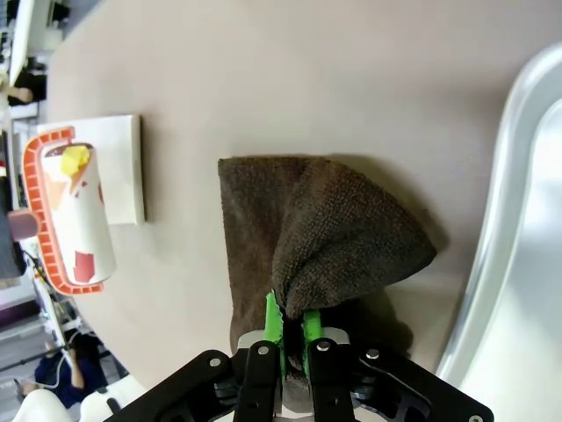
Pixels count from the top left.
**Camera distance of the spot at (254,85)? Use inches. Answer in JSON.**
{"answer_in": 7.3}

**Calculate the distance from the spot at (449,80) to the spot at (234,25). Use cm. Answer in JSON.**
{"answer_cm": 14.1}

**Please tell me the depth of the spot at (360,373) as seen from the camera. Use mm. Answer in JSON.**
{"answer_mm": 90}

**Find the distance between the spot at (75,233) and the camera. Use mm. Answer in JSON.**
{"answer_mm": 204}

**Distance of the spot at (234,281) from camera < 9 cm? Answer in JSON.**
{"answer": false}

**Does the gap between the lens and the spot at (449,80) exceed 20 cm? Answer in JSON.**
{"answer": false}

